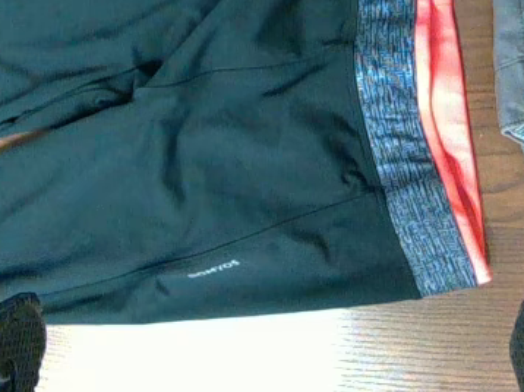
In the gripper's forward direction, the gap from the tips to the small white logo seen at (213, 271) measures 0.216 m.
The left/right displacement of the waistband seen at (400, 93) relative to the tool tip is 0.080 m right.
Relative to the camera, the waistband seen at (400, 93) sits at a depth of 0.316 m.
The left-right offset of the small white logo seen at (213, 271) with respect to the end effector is 0.050 m left.
